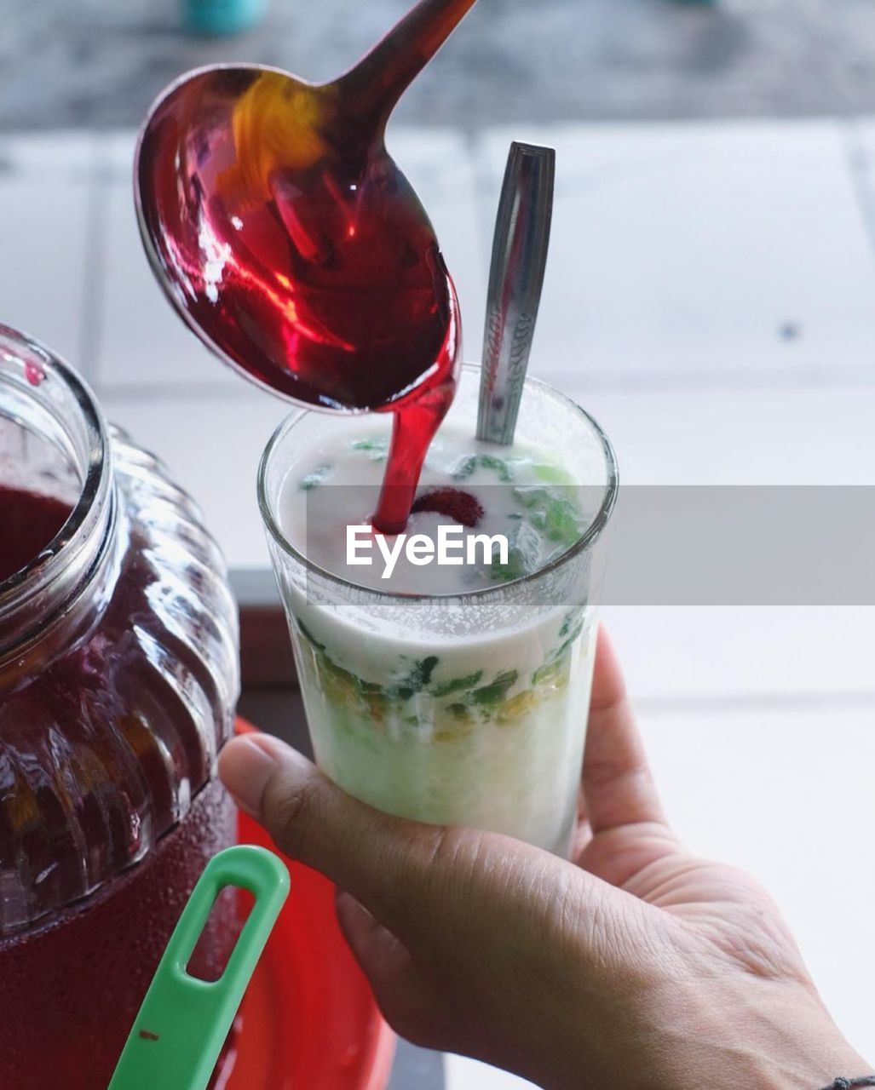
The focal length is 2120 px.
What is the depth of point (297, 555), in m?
0.451
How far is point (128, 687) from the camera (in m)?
0.465
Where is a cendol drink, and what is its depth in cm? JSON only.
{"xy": [446, 630], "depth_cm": 44.9}
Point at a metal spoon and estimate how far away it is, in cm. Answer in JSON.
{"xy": [514, 287], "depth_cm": 44.2}
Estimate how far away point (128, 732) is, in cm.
46.3
